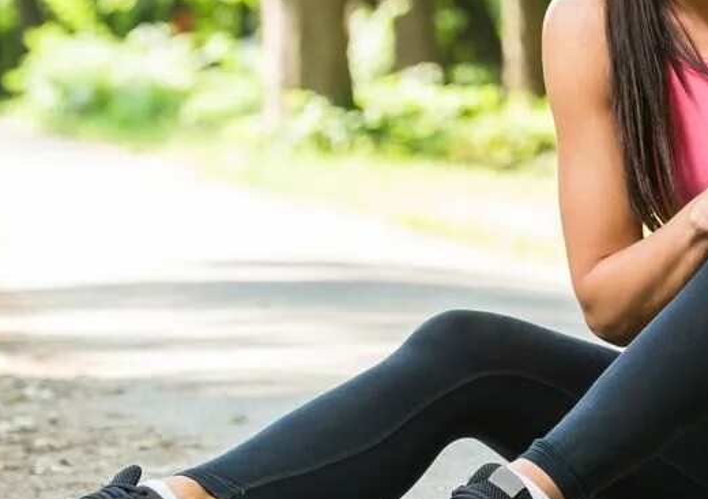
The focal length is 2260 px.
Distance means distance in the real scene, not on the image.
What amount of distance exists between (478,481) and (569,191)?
1.91 feet

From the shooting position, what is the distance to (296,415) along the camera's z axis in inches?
151

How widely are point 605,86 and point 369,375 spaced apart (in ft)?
2.13

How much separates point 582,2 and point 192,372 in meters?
3.96

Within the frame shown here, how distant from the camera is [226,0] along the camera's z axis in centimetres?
3423

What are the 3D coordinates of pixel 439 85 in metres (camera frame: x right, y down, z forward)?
(0.86, -1.66, 22.91)

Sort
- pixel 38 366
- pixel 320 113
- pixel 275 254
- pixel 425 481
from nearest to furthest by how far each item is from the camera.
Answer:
pixel 425 481 < pixel 38 366 < pixel 275 254 < pixel 320 113

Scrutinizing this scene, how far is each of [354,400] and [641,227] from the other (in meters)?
0.63

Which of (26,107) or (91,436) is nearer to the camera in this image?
(91,436)

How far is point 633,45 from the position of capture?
3.88 meters

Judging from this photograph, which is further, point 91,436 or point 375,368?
point 91,436

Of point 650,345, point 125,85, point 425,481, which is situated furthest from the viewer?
point 125,85

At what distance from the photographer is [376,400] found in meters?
3.86

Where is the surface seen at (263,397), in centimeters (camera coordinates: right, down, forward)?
(-28, 46, 716)

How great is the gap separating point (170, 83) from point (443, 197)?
1184cm

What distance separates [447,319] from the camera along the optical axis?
3950 millimetres

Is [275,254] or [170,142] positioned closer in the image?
[275,254]

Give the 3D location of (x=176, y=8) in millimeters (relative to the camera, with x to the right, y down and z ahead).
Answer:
(-3703, -5017, 47386)

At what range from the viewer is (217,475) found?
150 inches

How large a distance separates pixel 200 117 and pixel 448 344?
20.8 meters

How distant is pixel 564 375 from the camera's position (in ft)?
13.1

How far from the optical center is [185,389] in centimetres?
740

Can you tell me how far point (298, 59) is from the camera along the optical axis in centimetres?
1949
